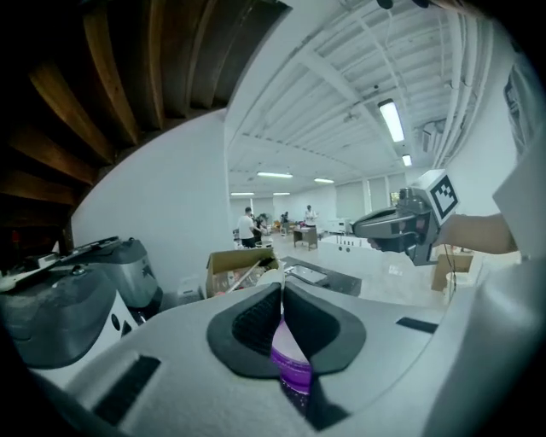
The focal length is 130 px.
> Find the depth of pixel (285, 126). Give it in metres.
1.923 m
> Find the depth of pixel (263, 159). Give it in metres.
3.125 m
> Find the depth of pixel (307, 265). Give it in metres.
1.367 m
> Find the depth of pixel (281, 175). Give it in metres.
3.893 m
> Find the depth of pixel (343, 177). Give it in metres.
5.012 m
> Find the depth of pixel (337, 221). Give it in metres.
5.565 m
